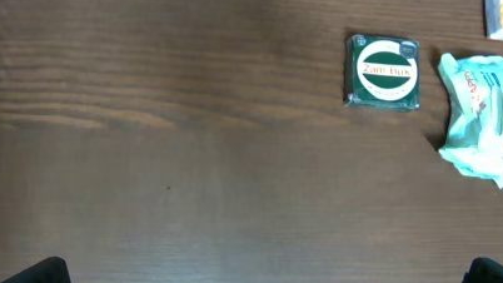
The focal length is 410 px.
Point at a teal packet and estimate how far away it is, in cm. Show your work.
Position in the image: (476, 77)
Edge pixels: (474, 56), (474, 177)
Size in the image = 177 - 56 = 121 px
Actual size ≈ 11.2 cm
Distance = focal length × actual size / size in the image = 410 × 11.2 / 121 = 38.0 cm
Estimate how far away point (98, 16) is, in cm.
37.2
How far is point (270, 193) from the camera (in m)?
0.362
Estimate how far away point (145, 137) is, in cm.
35.9
